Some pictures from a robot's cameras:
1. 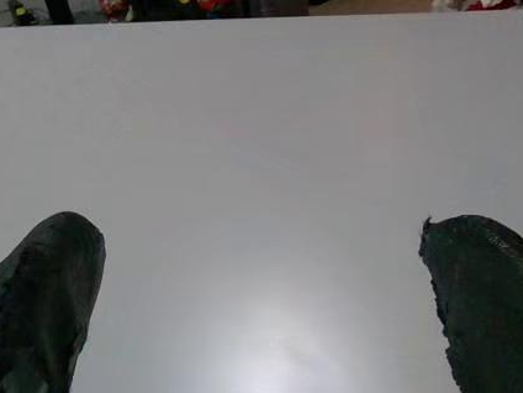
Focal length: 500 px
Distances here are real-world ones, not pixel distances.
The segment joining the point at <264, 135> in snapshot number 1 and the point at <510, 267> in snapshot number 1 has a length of 13.2in.
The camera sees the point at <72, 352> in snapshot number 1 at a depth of 3.2in.
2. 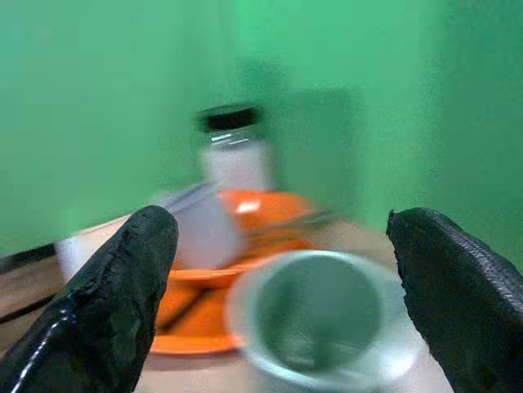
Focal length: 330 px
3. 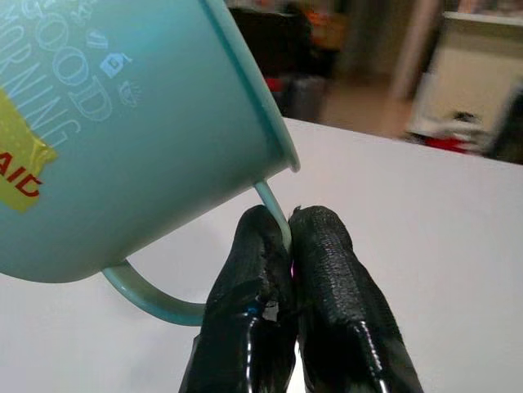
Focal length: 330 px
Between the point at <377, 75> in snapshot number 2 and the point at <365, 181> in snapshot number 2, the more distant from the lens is the point at <365, 181> in snapshot number 2.
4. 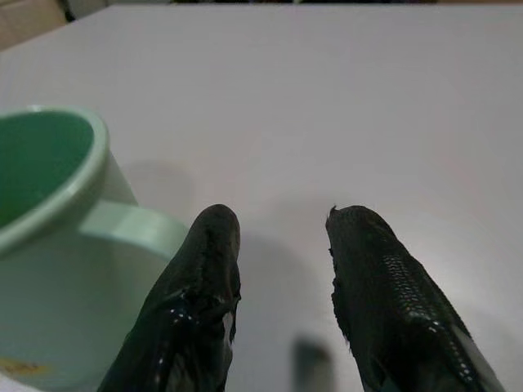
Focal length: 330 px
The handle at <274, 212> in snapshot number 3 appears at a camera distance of 3.5in.
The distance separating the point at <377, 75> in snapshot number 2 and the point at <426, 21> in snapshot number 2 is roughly 2.5in.
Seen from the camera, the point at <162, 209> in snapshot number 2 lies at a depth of 3.8in.
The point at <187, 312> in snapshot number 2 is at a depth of 12.4in.
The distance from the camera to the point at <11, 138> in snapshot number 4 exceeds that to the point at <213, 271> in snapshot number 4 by 2.4in.
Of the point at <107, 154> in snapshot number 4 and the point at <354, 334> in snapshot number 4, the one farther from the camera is the point at <107, 154> in snapshot number 4.
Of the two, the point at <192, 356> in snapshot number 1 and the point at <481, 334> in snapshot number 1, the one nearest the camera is the point at <481, 334> in snapshot number 1.
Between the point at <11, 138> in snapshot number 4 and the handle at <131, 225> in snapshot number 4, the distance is 2.8in.
